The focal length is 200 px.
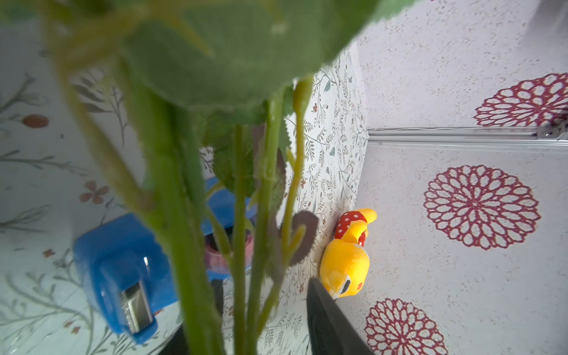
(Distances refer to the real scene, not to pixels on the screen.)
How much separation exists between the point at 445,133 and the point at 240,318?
0.705 meters

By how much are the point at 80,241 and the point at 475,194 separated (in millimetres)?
734

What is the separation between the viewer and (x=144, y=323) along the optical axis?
98 millimetres

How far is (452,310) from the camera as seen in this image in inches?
18.05

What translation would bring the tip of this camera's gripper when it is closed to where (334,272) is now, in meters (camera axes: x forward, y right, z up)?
(0.259, 0.116, -0.111)

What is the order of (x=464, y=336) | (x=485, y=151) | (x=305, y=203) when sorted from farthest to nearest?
(x=485, y=151), (x=464, y=336), (x=305, y=203)

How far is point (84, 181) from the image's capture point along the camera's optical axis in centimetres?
10.1

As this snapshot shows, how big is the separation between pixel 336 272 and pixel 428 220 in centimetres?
36.2

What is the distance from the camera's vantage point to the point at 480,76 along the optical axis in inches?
15.76

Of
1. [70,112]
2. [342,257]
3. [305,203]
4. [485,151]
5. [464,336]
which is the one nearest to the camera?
[70,112]

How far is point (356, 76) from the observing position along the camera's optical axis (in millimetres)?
458

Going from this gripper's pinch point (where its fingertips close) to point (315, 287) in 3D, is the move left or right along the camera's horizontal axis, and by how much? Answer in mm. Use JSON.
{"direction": "right", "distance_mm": 19}

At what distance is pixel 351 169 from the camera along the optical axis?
1.683 ft

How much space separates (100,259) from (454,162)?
0.740 m

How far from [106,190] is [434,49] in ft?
1.789

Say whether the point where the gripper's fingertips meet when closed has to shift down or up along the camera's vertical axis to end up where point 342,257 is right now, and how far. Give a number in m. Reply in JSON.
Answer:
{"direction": "down", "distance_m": 0.090}

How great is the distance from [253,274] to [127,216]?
0.091 meters

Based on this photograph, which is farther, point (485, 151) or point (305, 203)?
point (485, 151)

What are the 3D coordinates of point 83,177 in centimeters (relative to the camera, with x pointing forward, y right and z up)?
(10.1, -9.5, -0.1)

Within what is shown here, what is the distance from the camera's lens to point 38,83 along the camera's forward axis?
86 millimetres

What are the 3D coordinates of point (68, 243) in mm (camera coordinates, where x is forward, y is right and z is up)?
(99, -101, -32)

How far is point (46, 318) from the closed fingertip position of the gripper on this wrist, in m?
0.109

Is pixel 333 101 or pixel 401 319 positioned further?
pixel 401 319

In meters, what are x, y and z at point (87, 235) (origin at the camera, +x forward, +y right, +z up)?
(0.101, -0.093, -0.029)

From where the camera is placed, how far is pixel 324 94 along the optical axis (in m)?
0.330

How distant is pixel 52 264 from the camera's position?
0.095m

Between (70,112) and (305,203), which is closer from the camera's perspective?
(70,112)
